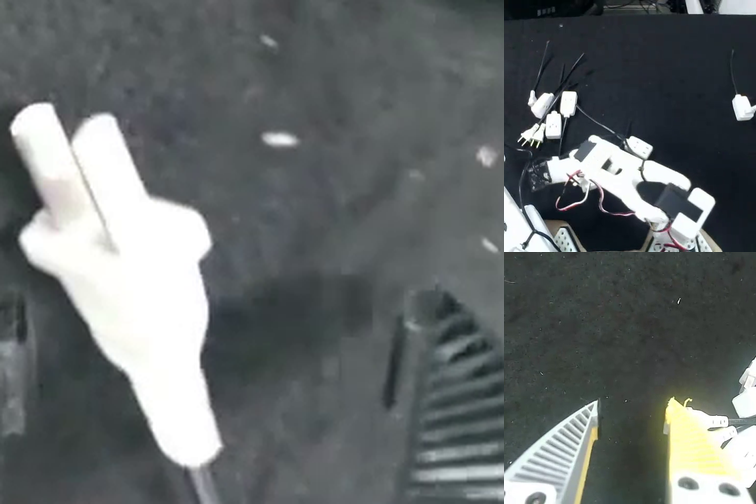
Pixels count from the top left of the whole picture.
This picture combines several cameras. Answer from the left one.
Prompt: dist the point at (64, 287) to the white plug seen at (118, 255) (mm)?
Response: about 16 millimeters

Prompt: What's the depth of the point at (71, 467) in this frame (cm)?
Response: about 13.7 centimeters

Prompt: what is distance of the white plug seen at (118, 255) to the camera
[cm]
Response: about 11.0 centimeters

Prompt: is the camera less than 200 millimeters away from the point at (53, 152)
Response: yes

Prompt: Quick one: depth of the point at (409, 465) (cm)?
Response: about 10.0 centimeters

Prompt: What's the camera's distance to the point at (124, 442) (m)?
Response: about 0.137 meters

